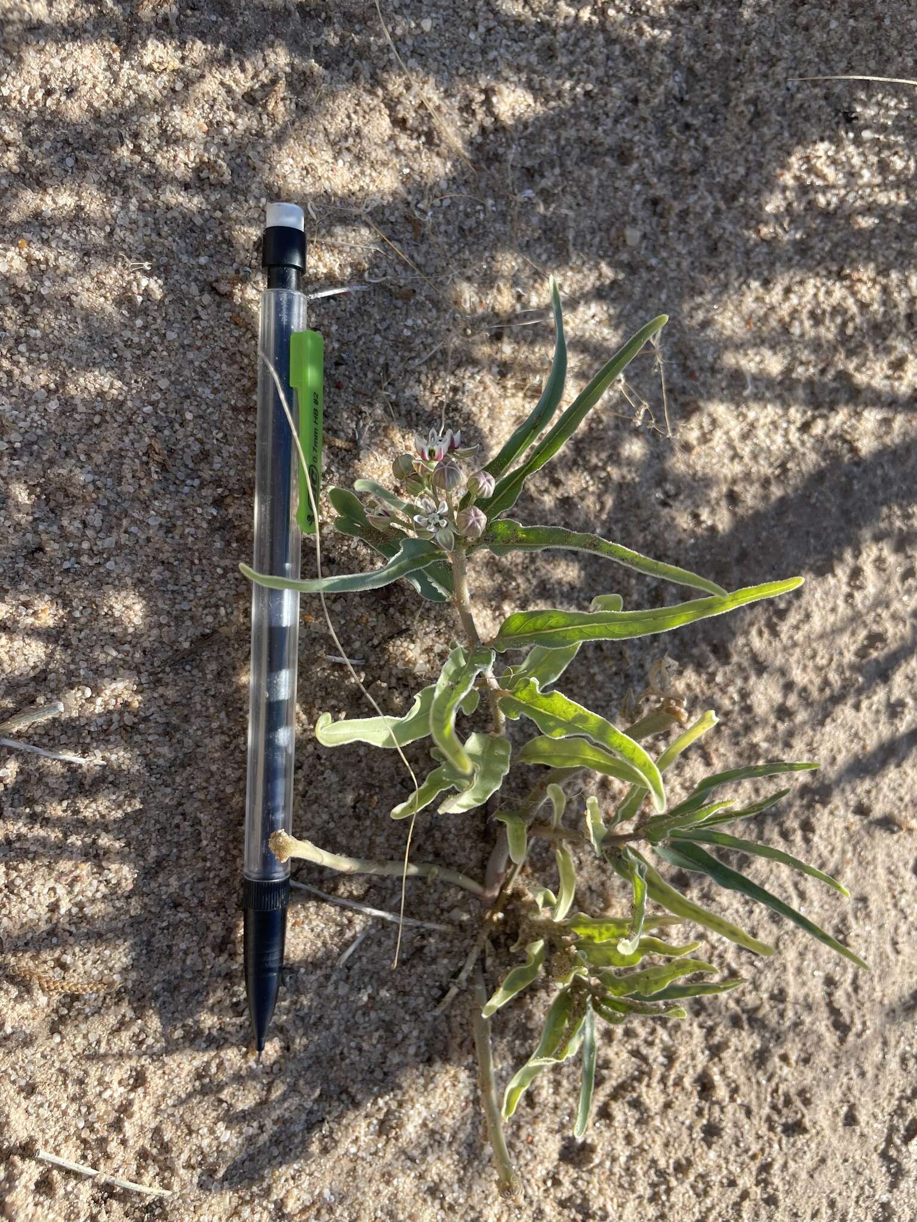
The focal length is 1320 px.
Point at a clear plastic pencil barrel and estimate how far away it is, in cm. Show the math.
Location: (274, 601)
Opposite edges: (264, 880), (279, 289)
Size in the image = √((279 − 264)² + (880 − 289)²) = 591 px
Actual size ≈ 10.9 cm
Depth = focal length × actual size ÷ size in the image = 1320 × 10.9 ÷ 591 = 24.3 cm
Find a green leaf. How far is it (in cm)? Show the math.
Location: (622, 621)
Opposite edges: (493, 643), (801, 584)
Size in the image = √((801 − 493)² + (643 − 584)²) = 314 px
Actual size ≈ 5.0 cm
Depth = focal length × actual size ÷ size in the image = 1320 × 5.0 ÷ 314 = 21.0 cm
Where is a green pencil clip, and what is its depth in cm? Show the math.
Location: (310, 414)
Opposite edges: (307, 332), (310, 531)
Size in the image = √((310 − 307)² + (531 − 332)²) = 199 px
Actual size ≈ 3.7 cm
Depth = focal length × actual size ÷ size in the image = 1320 × 3.7 ÷ 199 = 24.5 cm
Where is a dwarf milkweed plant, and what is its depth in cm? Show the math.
Location: (560, 754)
Opposite edges: (554, 290), (584, 1127)
Size in the image = √((584 − 554)² + (1127 − 290)²) = 838 px
Actual size ≈ 14.4 cm
Depth = focal length × actual size ÷ size in the image = 1320 × 14.4 ÷ 838 = 22.7 cm
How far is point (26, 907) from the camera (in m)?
0.242
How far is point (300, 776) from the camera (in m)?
0.252
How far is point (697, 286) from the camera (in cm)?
27.0
